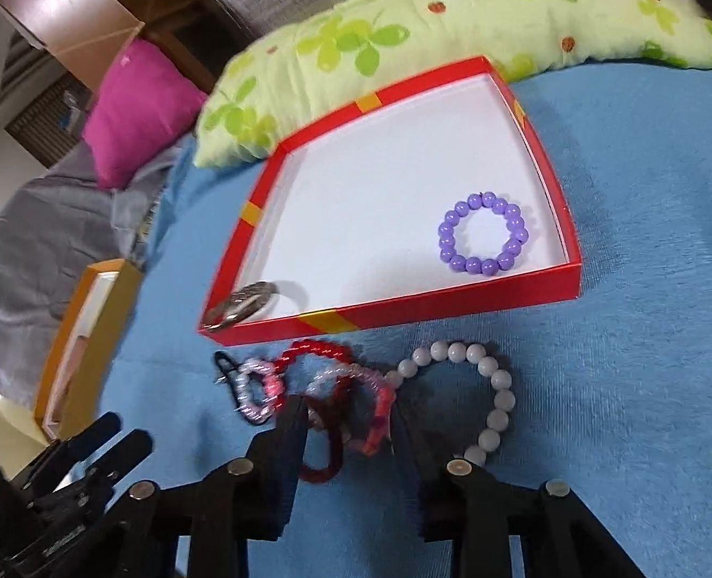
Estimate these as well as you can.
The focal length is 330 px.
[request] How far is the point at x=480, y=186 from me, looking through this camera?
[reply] 202 millimetres or so.
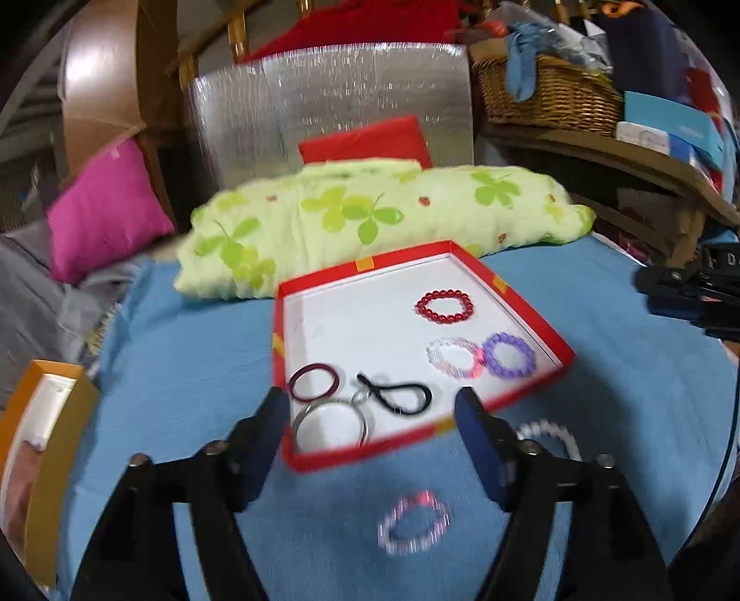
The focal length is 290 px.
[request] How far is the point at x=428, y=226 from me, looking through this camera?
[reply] 406 millimetres or so.
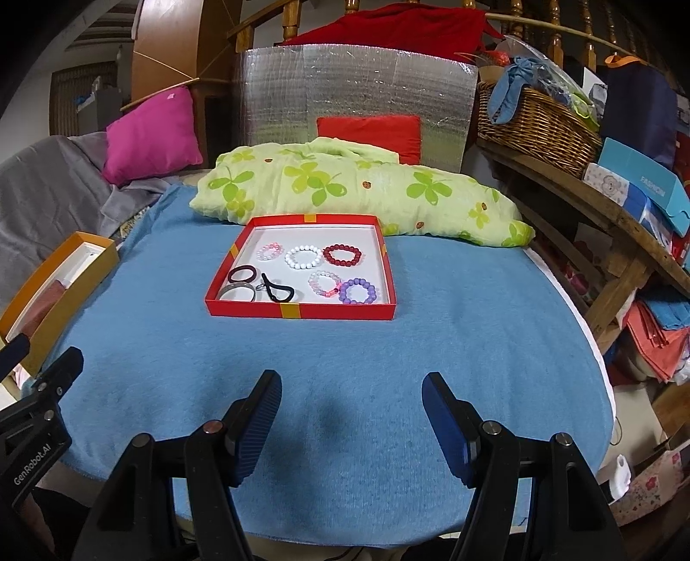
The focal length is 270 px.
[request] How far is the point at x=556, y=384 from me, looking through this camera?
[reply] 288 millimetres or so.
